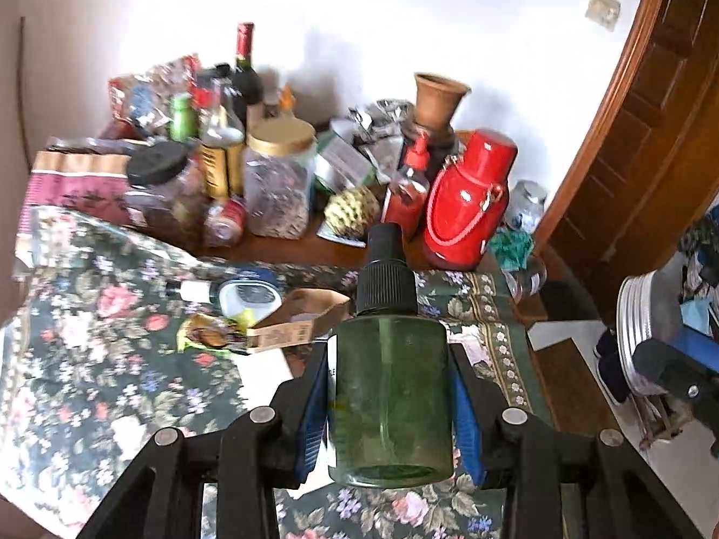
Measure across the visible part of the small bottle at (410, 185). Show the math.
Real size ≈ 5.4 cm
Opposite edges: (391, 181), (428, 190)
Apparent size = sqrt((428 - 391)^2 + (190 - 181)^2) = 38 px
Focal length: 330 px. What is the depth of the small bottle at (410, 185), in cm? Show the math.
Depth = focal length * real size / apparent size = 330 * 5.4 / 38 = 46.9 cm
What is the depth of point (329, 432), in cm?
9.4
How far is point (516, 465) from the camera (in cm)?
6.1
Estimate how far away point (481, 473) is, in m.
0.065
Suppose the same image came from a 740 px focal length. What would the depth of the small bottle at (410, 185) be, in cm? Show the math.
Depth = focal length * real size / apparent size = 740 * 5.4 / 38 = 105.2 cm
